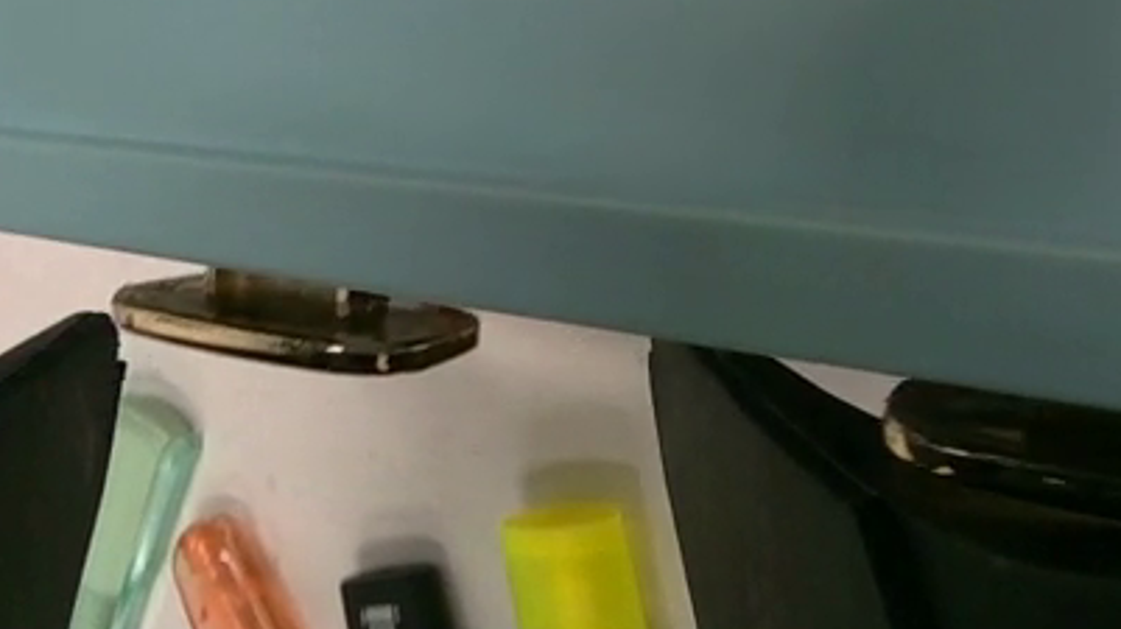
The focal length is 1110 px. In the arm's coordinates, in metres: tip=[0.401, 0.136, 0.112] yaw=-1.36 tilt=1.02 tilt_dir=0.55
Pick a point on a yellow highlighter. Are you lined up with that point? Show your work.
Yellow highlighter: at (568, 554)
Spot straight below the gripper: (383, 329)
Gap right in the image ≈ -0.003 m
Gap up in the image ≈ -0.048 m
Image right, in the arm's axes = (cos(yaw), sin(yaw)) = (cos(-1.36), sin(-1.36)) = (0.209, -0.978)
Image up, in the arm's axes = (-sin(yaw), cos(yaw)) = (0.978, 0.209)
Move = gap right × image right + gap up × image up = -0.003 × (0.209, -0.978) + (-0.048) × (0.978, 0.209) = (-0.048, -0.007) m
New position = tip + move = (0.401, 0.136) + (-0.048, -0.007) = (0.353, 0.129) m
Length of the move = √((-0.048)² + (-0.007)²) = 0.049 m
Lined up (within 0.02 m)? 0.049 ≥ 0.02, so no
